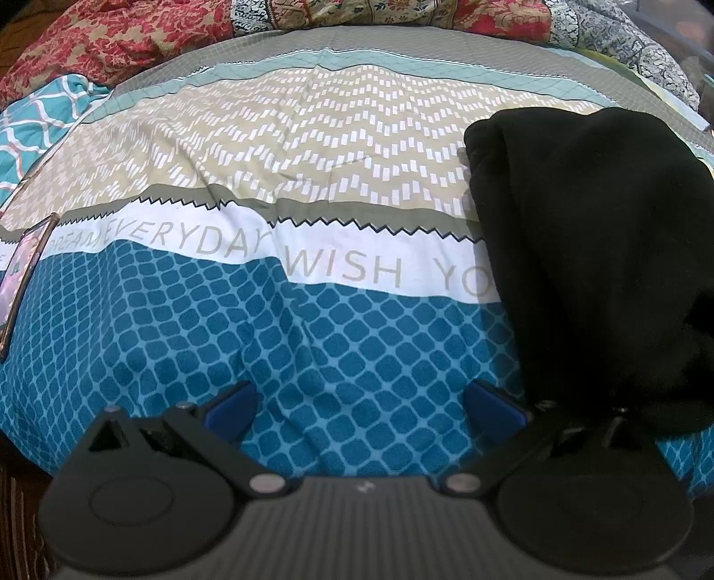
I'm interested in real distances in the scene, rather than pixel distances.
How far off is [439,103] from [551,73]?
27.6 cm

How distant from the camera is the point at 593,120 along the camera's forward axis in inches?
5.28

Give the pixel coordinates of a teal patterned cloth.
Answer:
(40, 129)

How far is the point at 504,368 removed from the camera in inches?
5.33

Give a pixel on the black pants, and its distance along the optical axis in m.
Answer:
(589, 268), 0.100 m

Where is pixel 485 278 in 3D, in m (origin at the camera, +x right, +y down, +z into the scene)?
(0.063, -0.014, 0.166)

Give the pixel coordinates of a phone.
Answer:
(22, 286)

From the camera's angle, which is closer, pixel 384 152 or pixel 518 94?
pixel 384 152

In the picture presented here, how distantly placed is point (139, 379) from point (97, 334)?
41 mm

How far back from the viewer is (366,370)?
0.132 meters

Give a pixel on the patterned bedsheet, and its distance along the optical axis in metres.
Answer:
(313, 339), 0.140 metres

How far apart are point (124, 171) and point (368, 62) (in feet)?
1.015

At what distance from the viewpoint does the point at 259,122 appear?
0.240 m

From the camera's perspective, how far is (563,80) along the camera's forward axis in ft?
1.086

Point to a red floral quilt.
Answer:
[111, 40]

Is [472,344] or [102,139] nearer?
[472,344]

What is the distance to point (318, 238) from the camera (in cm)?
17.7

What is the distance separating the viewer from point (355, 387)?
127mm

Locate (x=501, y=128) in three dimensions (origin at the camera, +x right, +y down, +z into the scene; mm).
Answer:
(76, -99, 155)

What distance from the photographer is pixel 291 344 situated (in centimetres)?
13.9

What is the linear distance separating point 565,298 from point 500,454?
7.2cm

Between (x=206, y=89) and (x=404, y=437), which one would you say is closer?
(x=404, y=437)
